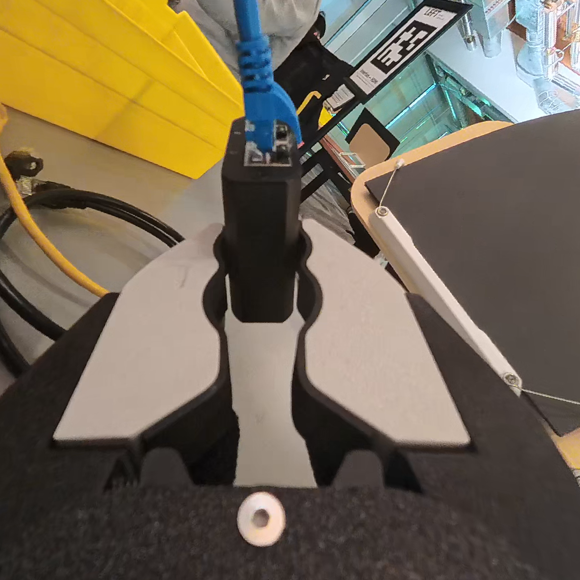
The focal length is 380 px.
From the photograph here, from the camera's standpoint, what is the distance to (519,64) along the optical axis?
4.593 m

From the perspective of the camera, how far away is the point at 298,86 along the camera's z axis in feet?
4.263

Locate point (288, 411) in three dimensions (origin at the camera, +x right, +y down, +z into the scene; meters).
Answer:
(-0.004, 0.090, 0.299)

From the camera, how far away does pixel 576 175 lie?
436 millimetres

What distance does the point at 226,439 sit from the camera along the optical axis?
22.7cm

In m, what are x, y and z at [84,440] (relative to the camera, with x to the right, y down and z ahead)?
(-0.034, 0.024, 0.062)

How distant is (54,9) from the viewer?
20.4 centimetres

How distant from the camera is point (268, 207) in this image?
98 millimetres

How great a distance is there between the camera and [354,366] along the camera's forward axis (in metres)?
0.078

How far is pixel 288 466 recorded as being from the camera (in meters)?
0.261

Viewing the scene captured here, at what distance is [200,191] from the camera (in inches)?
16.23

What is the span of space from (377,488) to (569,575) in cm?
2.4

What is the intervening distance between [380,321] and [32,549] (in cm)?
7.0

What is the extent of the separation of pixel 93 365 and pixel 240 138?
0.232 feet

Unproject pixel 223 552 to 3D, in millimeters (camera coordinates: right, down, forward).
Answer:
(-8, 31, 49)
